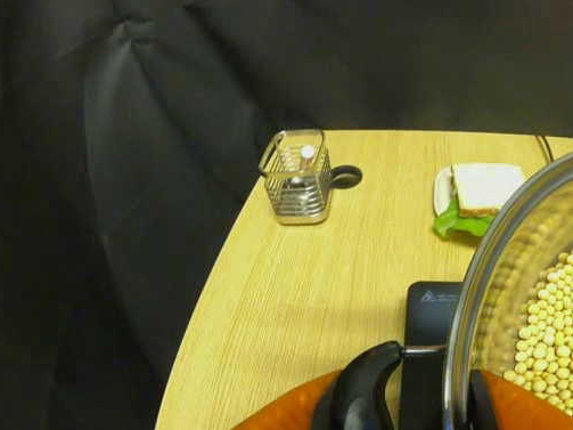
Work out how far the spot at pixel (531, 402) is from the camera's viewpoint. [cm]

8.8 cm

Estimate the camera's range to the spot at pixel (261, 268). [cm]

42.9 cm

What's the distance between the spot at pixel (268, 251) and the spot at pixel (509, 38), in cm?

50.8 cm

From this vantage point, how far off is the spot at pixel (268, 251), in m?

0.446 m

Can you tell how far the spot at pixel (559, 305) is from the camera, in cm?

15.3 cm

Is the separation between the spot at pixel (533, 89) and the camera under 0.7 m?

Yes

